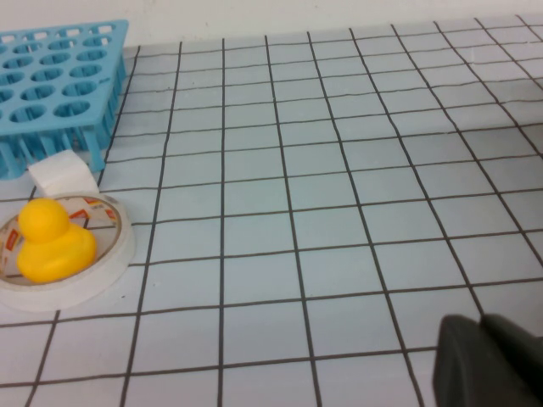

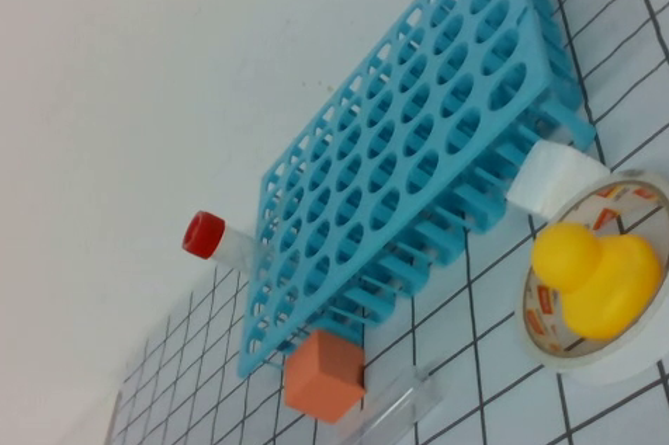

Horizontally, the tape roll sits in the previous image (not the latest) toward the left.
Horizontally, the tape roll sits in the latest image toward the right.
